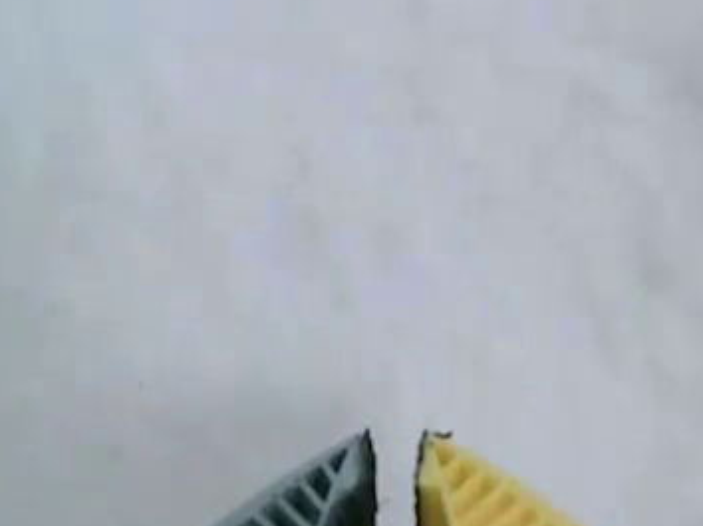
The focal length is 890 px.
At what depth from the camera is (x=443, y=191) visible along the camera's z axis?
0.594ft

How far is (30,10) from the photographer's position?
0.726 ft

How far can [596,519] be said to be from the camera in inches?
6.08

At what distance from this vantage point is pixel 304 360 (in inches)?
6.89

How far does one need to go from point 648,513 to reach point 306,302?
0.07 m

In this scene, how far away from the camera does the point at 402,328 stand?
6.81 inches

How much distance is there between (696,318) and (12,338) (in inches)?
5.40

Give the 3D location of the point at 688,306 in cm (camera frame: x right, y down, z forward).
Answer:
(6.3, 0.8, 16.5)

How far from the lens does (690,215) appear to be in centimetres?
17.0

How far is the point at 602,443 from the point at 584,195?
0.05m

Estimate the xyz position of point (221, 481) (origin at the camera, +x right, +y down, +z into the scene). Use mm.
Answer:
(-24, 41, 171)

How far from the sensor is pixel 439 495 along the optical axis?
11.6cm

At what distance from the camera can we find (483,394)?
0.544 ft

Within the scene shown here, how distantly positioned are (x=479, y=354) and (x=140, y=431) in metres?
0.07

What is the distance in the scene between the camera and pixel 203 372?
179 millimetres

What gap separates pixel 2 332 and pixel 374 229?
80 millimetres

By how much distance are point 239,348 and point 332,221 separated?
0.03m

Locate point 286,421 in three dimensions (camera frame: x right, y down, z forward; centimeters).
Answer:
(-1.2, 3.0, 17.2)
